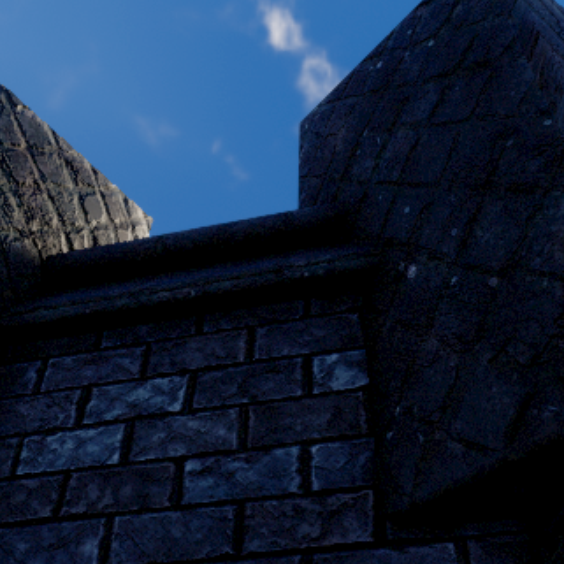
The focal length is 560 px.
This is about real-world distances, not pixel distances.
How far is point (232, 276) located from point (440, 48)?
3.43ft

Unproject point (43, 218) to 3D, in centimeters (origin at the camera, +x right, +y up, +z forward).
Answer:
(-100, 25, 252)

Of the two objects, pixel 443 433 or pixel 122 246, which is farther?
pixel 122 246

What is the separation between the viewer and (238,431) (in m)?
1.62

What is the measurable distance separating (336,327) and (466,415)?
635 mm

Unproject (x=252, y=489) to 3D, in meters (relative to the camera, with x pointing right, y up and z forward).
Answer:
(-0.08, -0.57, 1.49)

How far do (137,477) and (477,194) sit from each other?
123cm

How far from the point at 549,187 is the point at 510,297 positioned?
0.87ft

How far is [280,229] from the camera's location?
7.22 feet

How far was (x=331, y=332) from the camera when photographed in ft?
5.81

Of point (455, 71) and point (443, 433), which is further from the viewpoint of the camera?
point (455, 71)

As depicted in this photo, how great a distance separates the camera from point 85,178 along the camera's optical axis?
9.63ft

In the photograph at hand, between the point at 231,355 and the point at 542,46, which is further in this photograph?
the point at 231,355

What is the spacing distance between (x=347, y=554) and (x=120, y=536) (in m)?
0.63

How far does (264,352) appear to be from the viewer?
5.88 feet

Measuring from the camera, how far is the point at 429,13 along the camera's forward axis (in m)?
2.16

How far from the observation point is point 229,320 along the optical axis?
1923 mm

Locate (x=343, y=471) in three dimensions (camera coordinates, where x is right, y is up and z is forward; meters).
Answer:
(0.17, -0.51, 1.45)

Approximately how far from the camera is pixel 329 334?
1.77m

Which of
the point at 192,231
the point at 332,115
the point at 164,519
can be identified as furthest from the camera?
the point at 332,115

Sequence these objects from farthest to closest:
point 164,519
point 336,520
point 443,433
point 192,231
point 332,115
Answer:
point 332,115
point 192,231
point 164,519
point 336,520
point 443,433

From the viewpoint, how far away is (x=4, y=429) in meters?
1.86

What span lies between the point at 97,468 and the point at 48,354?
0.55 metres
